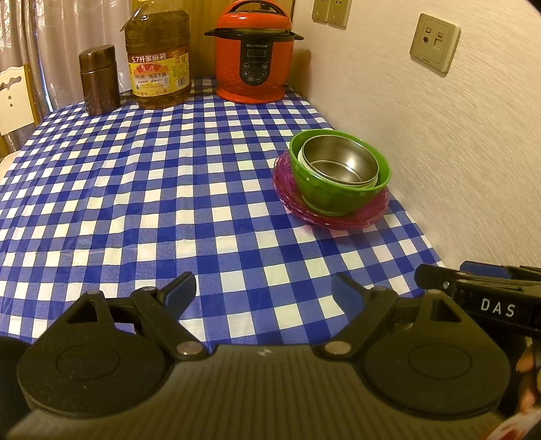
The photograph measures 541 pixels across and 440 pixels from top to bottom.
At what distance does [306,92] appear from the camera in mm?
687

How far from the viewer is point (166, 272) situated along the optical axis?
0.957ft

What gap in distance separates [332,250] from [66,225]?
1.366 feet

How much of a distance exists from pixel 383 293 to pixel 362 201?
24.4cm

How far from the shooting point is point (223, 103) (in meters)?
0.623

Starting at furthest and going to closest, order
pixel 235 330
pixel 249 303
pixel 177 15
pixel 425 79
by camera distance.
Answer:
1. pixel 177 15
2. pixel 425 79
3. pixel 249 303
4. pixel 235 330

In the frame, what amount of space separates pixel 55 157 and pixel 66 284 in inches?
14.11

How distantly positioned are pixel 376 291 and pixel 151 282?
0.884 feet

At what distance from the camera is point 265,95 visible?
2.050 ft

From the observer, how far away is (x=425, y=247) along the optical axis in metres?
0.353

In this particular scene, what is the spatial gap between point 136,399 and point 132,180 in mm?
427

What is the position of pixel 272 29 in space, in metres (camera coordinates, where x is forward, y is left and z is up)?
(0.498, -0.018, 0.453)

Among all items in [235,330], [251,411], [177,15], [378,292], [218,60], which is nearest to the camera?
[251,411]

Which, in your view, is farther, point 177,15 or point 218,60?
point 218,60

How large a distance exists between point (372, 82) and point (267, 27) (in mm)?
290

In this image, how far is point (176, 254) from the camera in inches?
12.29

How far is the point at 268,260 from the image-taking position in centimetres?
31.9

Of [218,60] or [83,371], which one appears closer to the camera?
[83,371]

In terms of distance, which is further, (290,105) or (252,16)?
(290,105)

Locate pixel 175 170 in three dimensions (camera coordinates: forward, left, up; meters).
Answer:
(0.425, 0.157, 0.079)

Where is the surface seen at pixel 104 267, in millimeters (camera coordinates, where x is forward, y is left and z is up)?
(283, 214, -71)

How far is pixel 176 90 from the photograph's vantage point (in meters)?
0.572

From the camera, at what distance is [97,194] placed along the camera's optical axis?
370 millimetres
